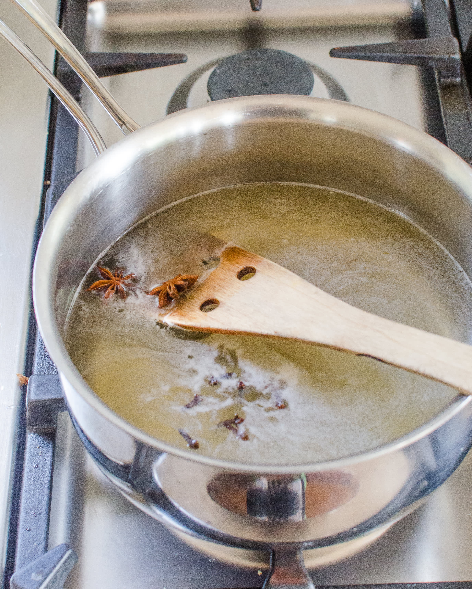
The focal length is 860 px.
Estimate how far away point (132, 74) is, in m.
0.601
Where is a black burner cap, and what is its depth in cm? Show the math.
Pixel: (260, 75)
Endpoints: (208, 79), (312, 72)
Span in pixels = √((312 - 208)² + (79 - 72)²) = 104 px
Real span ≈ 6.9 cm
Depth = focal length × real span / span in pixels = 860 × 6.9 / 104 = 57.1 cm
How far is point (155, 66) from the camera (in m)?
0.597
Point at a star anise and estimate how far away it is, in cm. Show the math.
Pixel: (173, 288)
Endpoints: (159, 297), (197, 275)
Span in pixels = √((197 - 159)² + (297 - 275)²) = 44 px
Real span ≈ 2.5 cm
Depth = focal length × real span / span in pixels = 860 × 2.5 / 44 = 48.9 cm
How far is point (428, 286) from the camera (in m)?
0.506
